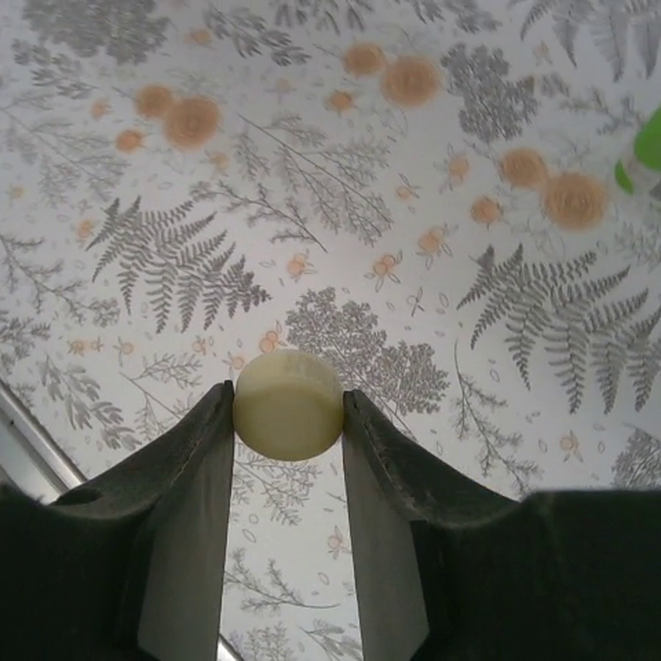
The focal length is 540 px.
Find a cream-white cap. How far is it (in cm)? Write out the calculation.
Position in the image: (288, 413)
Opposite edges: (288, 350), (288, 460)
Size in pixels = 460 - 350 = 110 px
True size ≈ 3.1 cm
Depth = focal length * true size / size in pixels = 540 * 3.1 / 110 = 15.2 cm
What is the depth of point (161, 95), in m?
0.446
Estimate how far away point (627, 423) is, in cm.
32.8
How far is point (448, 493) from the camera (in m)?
0.076
